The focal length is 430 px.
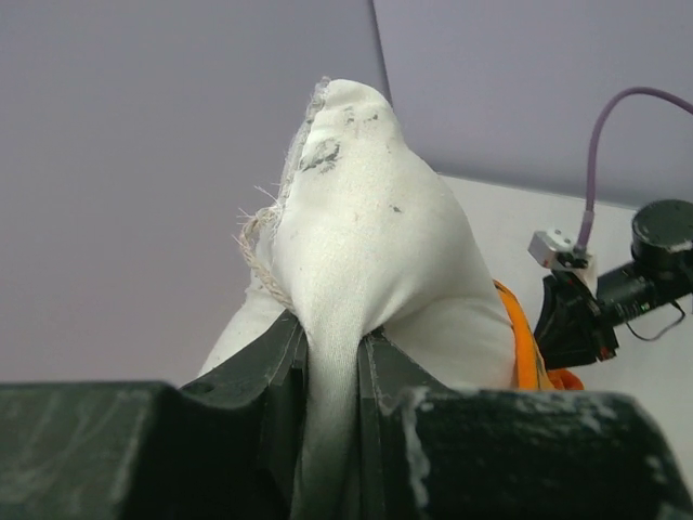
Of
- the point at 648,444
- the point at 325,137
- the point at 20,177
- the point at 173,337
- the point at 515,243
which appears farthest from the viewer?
the point at 515,243

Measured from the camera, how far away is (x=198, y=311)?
66.3 cm

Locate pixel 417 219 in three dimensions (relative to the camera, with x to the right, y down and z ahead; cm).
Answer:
(2.0, -1.4, 13.1)

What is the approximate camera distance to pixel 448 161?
3.418 feet

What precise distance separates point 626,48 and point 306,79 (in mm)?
527

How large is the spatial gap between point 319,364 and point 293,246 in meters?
0.035

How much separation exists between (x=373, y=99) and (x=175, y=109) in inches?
19.39

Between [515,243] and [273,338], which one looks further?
[515,243]

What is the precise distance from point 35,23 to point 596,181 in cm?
94.9

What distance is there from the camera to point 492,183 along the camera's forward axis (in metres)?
0.978

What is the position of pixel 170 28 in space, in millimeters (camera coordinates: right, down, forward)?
(-226, -294, 524)

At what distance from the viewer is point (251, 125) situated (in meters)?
0.668

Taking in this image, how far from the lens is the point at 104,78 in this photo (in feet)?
1.555

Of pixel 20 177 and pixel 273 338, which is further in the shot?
pixel 20 177

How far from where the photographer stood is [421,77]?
90.1 cm

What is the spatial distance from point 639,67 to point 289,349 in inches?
32.90

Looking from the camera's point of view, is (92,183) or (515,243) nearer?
(92,183)

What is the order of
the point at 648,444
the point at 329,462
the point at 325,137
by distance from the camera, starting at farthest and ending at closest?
the point at 325,137 > the point at 329,462 > the point at 648,444

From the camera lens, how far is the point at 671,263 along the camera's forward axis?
1.317ft

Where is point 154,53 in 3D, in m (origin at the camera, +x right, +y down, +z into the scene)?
(-0.241, -0.258, 0.514)

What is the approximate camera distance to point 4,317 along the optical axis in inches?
17.26

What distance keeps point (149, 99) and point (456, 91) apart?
615 mm

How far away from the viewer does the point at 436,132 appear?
0.994 meters
